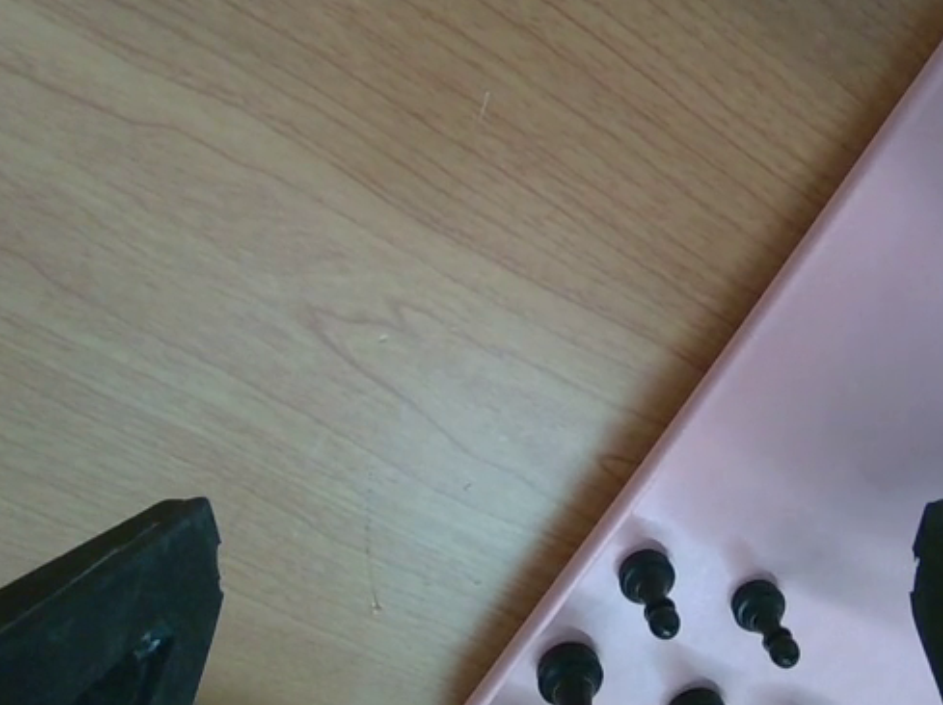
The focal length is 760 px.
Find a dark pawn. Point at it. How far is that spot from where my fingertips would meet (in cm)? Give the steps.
Where the fingertips would meet: at (567, 547), depth ≈ 9.5 cm
Dark pawn: at (571, 671), depth ≈ 21.0 cm
Forward = object depth - fingertip depth = 21.0 - 9.5 = 11.5 cm
Right of the fingertips ≈ 0.2 cm
Down from the fingertips ≈ 7.7 cm
Total distance = √(forward² + right² + down²) = √(11.5² + 0.2² + 7.7²) = 13.8 cm
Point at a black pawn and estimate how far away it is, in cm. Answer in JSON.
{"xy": [758, 607], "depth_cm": 21.5}
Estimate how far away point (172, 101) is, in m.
0.16
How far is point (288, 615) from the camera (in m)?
0.20
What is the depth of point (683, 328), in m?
0.20
